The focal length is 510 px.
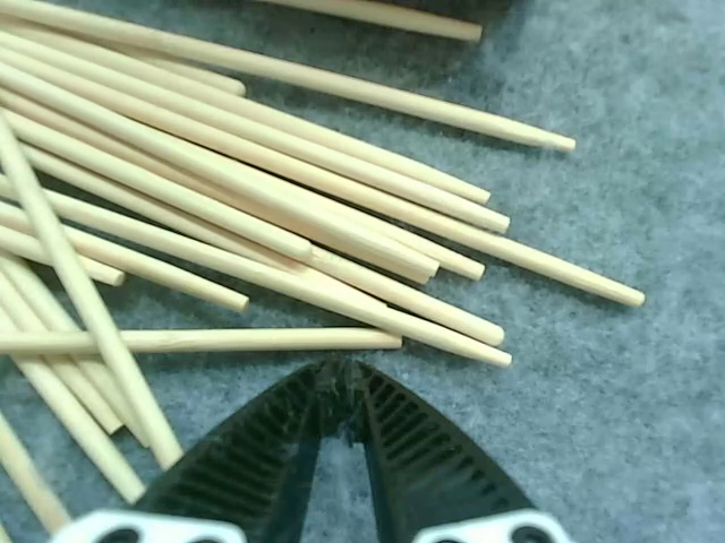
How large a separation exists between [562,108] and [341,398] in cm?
10.5

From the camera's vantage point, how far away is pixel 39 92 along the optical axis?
0.431 feet

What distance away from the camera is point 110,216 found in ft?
0.427

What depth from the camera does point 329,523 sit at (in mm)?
129

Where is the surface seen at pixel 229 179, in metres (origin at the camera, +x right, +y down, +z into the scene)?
(-0.038, -0.024, 0.131)

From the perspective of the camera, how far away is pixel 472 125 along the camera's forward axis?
143mm

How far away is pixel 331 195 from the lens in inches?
5.50

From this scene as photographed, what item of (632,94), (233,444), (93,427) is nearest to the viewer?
(233,444)

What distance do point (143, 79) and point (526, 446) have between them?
0.142 m

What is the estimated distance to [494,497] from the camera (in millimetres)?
81

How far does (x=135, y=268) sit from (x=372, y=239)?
0.196 ft

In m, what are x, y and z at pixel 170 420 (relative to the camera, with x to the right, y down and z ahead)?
(-0.053, 0.038, 0.132)

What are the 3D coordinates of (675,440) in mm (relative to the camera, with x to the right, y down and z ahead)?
(80, 45, 136)

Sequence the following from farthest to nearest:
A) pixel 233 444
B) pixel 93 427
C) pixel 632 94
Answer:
1. pixel 632 94
2. pixel 93 427
3. pixel 233 444

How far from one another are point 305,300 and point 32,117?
0.282 ft

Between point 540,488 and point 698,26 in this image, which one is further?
point 698,26

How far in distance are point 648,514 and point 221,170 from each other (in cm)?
14.2

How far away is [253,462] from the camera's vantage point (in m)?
0.086

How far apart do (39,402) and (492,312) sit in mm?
119

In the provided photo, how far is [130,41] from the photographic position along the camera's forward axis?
0.139 metres

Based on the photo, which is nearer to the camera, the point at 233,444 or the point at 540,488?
the point at 233,444

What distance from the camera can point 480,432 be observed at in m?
0.135

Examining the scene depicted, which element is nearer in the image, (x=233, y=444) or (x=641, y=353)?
(x=233, y=444)
